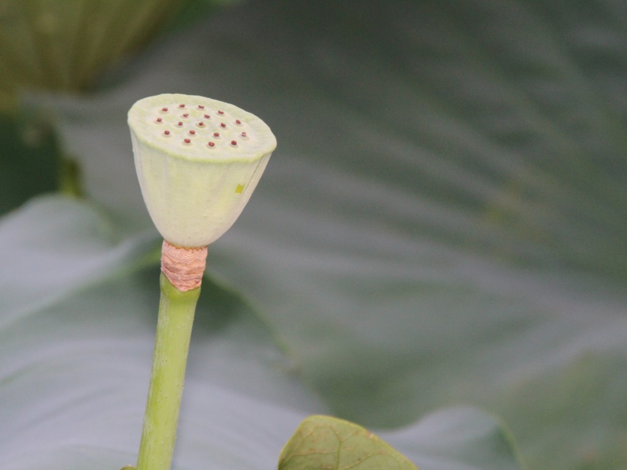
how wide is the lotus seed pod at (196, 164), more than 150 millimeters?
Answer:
No.
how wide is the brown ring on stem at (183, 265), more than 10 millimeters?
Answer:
Yes.
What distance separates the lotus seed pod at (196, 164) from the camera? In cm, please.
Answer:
Roughly 48.5 centimeters.
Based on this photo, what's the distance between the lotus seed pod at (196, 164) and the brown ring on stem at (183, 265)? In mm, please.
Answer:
Roughly 61 millimeters.
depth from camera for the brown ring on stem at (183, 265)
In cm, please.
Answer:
Roughly 52.4 centimeters.
